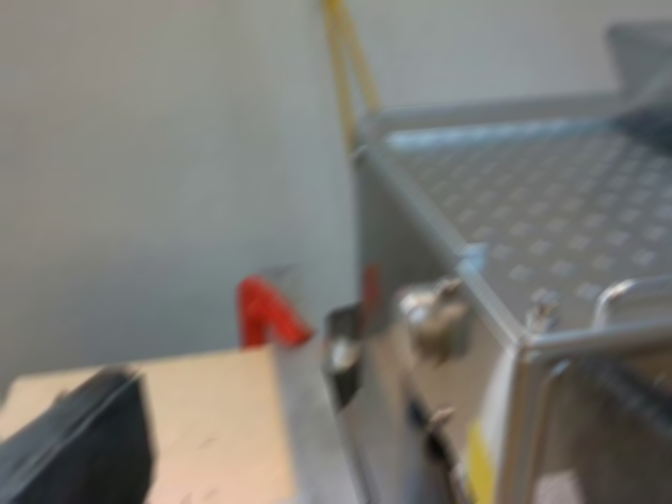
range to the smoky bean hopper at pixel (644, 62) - 360 mm.
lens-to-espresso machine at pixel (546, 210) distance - 297 mm.
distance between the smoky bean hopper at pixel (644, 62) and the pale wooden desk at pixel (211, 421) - 490 mm.
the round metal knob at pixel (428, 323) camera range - 286 mm.
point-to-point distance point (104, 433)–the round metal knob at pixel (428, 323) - 199 mm.
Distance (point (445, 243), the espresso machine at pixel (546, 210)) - 57 mm.
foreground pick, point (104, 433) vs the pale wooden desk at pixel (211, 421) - Point (104, 433).
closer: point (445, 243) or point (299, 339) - Point (445, 243).
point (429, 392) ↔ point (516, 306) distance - 105 mm.
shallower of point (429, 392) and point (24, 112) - Point (429, 392).
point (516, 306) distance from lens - 228 mm.
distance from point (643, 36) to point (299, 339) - 430 mm.
